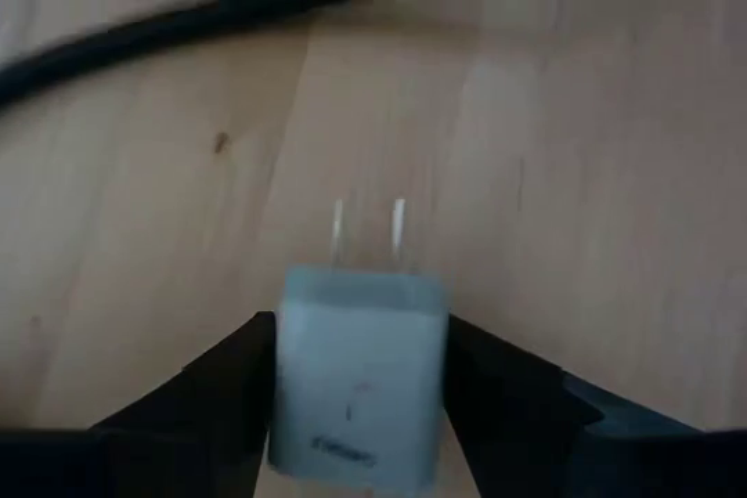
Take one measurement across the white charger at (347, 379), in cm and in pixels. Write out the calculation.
Real span ≈ 3.0 cm
Opposite edges: (277, 375), (439, 386)
Apparent span = √((439 - 277)² + (386 - 375)²) = 162 px
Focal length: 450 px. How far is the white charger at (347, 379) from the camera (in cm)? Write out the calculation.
Depth = focal length × real span / apparent span = 450 × 3.0 / 162 = 8.3 cm
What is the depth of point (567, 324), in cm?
10.7
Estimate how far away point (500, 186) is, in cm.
11.2
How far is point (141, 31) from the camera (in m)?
0.115
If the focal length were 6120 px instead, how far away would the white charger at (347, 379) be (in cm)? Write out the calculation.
Depth = focal length × real span / apparent span = 6120 × 3.0 / 162 = 113.3 cm
